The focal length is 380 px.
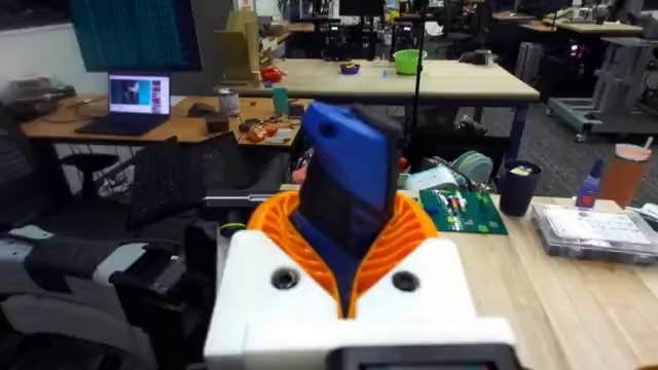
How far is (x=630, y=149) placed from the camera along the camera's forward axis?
1169 millimetres

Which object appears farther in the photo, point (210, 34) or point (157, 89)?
point (210, 34)

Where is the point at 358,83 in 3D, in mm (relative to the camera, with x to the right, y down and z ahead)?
(153, -594, 2326)

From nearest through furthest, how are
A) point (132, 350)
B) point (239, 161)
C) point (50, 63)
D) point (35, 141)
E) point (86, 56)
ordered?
point (132, 350)
point (239, 161)
point (35, 141)
point (86, 56)
point (50, 63)

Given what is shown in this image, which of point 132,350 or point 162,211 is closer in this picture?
point 132,350

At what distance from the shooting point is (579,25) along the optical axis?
420.4cm

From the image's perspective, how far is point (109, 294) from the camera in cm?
37.2

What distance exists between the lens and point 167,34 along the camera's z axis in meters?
1.75

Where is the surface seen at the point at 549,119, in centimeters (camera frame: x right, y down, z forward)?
(214.0, -59.4, 372.3)

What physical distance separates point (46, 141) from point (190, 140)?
2.089ft

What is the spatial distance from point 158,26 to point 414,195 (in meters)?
1.52

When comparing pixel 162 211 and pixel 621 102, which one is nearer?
pixel 162 211

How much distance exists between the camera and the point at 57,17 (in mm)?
2411

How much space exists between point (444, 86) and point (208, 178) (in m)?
1.69

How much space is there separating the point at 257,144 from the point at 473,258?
39.15 inches

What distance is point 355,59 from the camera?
10.062 ft

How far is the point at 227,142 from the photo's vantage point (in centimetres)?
113.6

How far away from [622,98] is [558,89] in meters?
0.96

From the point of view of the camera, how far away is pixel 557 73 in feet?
13.55

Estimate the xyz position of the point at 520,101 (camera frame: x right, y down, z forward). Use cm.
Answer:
(104.4, -43.8, 209.6)

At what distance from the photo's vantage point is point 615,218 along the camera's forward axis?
0.74 metres

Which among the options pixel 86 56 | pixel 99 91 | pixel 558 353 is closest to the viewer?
pixel 558 353

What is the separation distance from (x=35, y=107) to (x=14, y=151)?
0.42 m
